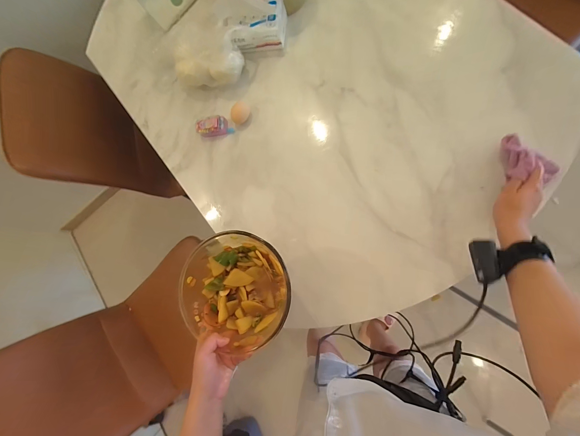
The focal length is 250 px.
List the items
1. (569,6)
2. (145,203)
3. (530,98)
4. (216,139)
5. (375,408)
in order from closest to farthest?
(375,408) → (530,98) → (216,139) → (569,6) → (145,203)

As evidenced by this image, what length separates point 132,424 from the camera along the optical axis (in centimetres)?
79.5

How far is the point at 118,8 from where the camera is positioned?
83.8 cm

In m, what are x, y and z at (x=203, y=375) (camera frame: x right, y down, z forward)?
(-0.122, 0.224, 0.358)

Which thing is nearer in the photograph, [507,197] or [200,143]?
[507,197]

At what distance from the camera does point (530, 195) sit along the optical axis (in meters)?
0.428

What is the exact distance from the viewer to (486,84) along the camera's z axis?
0.505 metres

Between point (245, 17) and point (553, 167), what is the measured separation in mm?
706

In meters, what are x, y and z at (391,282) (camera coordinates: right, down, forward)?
(0.216, 0.137, 0.536)

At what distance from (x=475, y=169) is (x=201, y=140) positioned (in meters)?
0.633

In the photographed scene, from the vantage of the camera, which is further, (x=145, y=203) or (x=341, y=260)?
(x=145, y=203)

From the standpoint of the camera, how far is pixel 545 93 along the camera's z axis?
0.477m

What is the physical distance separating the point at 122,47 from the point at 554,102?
1.142 meters

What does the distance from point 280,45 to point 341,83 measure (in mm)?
189

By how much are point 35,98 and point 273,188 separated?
88.2 centimetres

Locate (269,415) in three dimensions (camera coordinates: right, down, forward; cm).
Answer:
(-10.6, 101.3, 129.4)

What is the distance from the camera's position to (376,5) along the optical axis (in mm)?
578

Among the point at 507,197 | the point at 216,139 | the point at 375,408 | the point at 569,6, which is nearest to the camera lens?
the point at 375,408

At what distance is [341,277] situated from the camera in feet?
1.839

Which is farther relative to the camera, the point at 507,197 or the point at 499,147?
the point at 499,147

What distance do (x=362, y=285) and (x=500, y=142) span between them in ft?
1.282

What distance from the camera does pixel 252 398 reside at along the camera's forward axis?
4.347 ft

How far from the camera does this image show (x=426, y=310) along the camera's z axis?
3.797 feet
